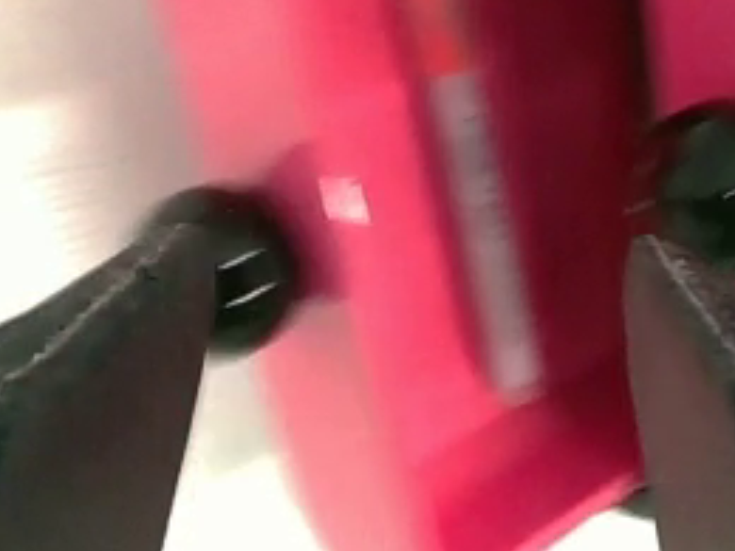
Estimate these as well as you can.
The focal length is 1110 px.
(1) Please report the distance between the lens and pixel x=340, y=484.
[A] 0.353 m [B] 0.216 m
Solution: [B] 0.216 m
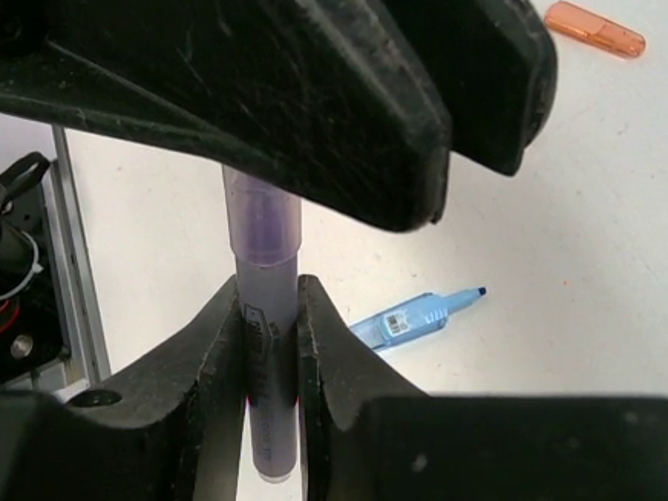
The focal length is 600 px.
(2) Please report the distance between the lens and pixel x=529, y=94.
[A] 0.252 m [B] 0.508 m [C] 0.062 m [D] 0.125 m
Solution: [C] 0.062 m
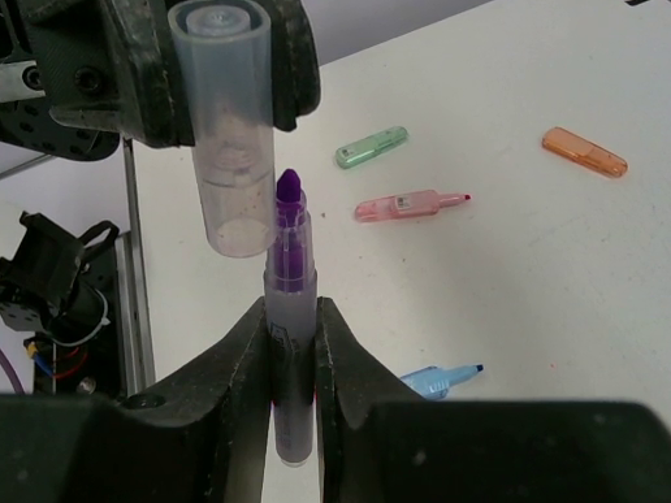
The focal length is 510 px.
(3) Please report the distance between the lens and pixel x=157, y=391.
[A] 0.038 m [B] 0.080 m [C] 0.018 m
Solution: [B] 0.080 m
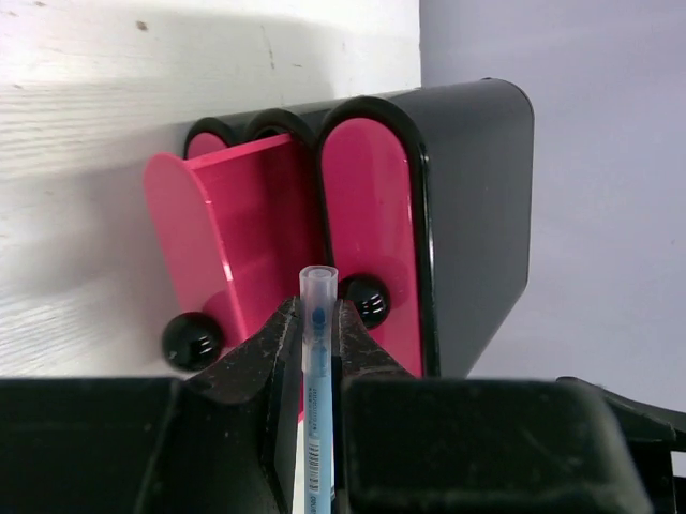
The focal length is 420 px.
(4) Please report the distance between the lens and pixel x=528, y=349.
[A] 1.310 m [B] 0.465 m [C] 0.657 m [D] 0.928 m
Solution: [C] 0.657 m
